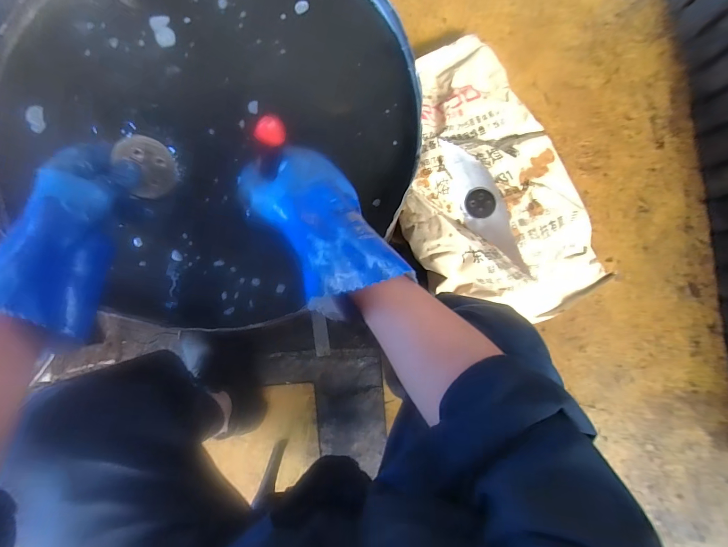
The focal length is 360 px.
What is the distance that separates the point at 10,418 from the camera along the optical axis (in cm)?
28.6

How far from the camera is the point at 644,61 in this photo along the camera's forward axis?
2.882ft

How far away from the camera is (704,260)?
0.825 m

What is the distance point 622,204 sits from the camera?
0.820 m

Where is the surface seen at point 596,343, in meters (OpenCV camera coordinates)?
(0.505, 0.151, 0.790)

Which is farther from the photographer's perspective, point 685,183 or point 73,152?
point 685,183

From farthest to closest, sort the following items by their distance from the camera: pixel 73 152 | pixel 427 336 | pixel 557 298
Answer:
1. pixel 557 298
2. pixel 73 152
3. pixel 427 336

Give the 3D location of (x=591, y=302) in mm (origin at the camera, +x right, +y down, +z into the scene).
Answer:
(495, 62, 793)

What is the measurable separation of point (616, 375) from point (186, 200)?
0.881m

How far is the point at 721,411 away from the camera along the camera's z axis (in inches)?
28.92

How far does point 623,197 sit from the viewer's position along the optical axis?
82.1 cm

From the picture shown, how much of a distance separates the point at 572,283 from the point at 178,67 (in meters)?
0.759

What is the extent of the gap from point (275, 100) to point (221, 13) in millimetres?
143

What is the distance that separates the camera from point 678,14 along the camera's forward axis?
0.882 metres

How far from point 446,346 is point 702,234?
90.5 centimetres

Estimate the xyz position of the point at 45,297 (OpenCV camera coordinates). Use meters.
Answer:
(-0.259, 0.019, 0.296)

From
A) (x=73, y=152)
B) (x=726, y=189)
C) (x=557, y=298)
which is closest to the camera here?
(x=73, y=152)

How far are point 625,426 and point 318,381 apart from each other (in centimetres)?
64.5

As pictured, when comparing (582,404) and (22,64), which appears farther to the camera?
(582,404)

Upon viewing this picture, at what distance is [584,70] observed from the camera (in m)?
0.863

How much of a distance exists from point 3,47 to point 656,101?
1.254 metres

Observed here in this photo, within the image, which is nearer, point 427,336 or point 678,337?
point 427,336

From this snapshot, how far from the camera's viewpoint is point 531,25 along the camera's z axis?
871 mm
